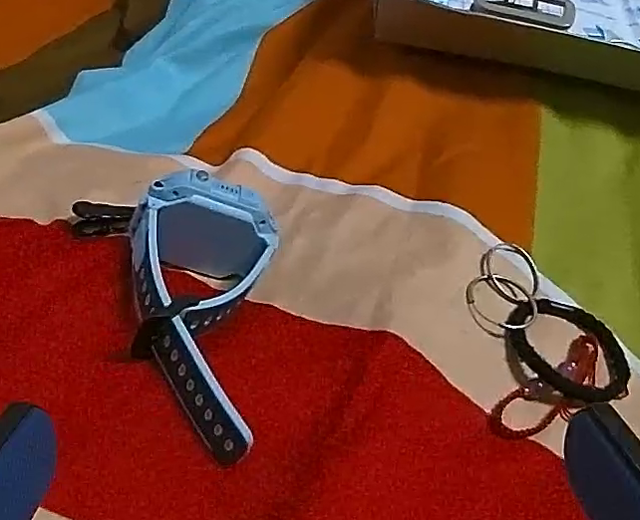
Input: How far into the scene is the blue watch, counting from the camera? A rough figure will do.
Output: 9 inches
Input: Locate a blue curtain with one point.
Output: I'd need a view that shows the blue curtain, and this one doesn't.
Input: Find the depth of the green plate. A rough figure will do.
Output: I don't see any green plate in this image.
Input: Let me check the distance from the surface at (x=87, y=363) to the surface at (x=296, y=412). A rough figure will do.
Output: 3 inches
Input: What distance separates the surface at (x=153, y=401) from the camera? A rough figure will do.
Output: 8 inches
